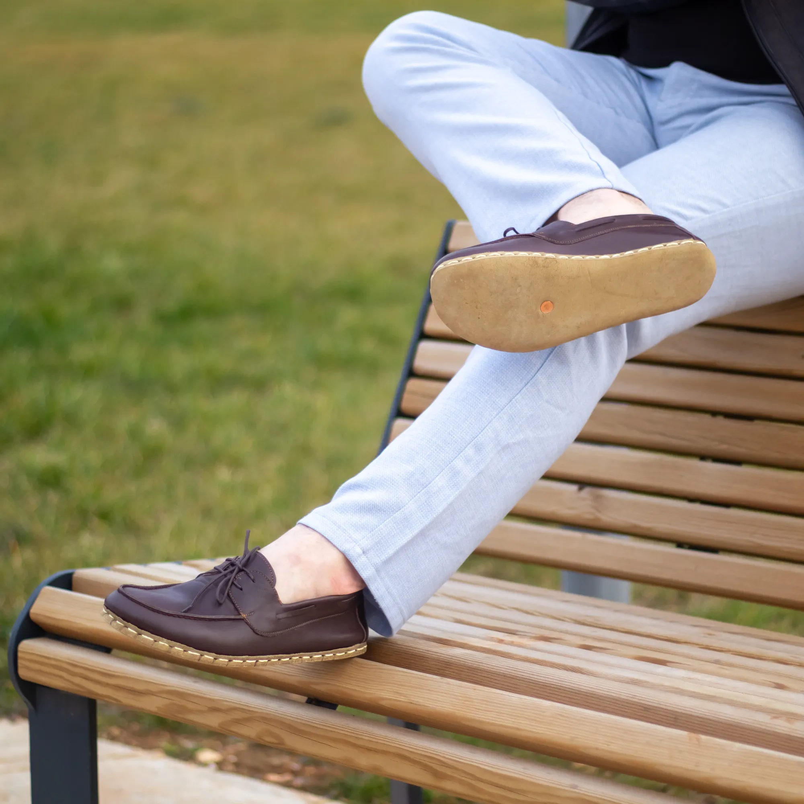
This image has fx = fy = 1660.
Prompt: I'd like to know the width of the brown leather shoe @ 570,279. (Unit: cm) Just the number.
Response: 11.2

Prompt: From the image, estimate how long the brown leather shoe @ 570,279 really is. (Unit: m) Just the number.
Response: 0.275

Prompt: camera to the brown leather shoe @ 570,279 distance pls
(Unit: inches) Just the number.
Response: 63.0

